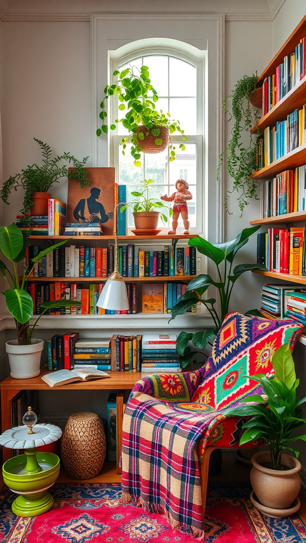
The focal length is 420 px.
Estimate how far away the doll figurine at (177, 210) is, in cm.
287.3
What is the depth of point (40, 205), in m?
2.842
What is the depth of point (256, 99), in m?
2.811
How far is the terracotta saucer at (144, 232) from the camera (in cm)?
281.4
